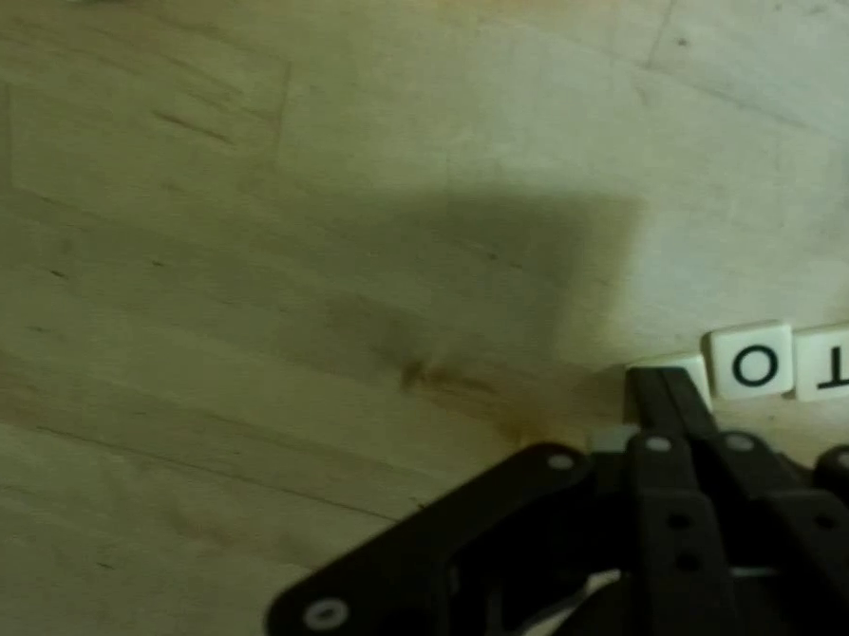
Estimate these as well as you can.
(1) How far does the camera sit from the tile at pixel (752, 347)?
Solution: 17 centimeters
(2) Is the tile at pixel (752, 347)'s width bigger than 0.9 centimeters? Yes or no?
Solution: yes
